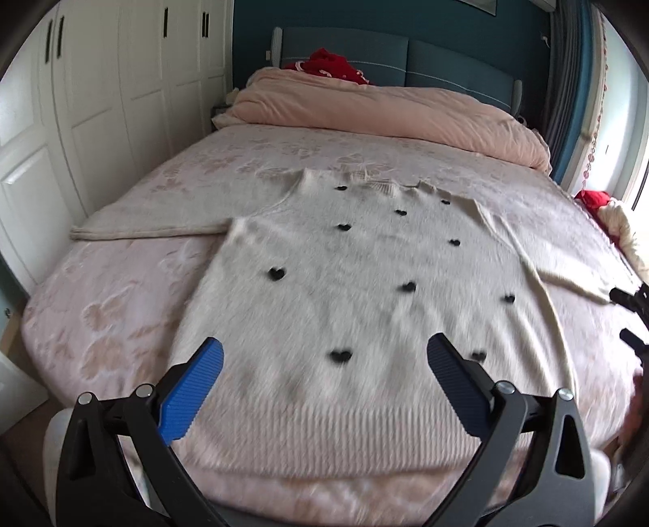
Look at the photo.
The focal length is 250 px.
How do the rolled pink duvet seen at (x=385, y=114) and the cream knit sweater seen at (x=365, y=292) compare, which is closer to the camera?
the cream knit sweater
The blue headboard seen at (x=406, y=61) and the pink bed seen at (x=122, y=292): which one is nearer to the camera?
the pink bed
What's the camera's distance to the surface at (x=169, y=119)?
1.111 m
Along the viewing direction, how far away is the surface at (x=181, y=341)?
0.210 m
